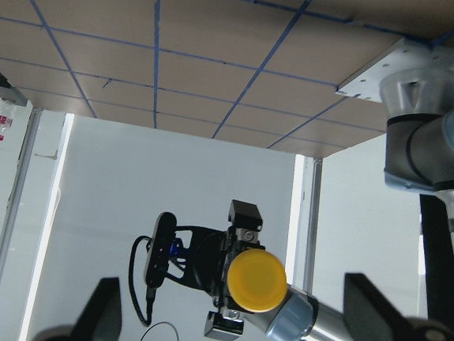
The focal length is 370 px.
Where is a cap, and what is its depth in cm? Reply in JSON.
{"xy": [260, 267], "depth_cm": 24.4}
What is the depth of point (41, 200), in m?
2.492
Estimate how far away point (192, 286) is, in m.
0.412
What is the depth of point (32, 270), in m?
2.411
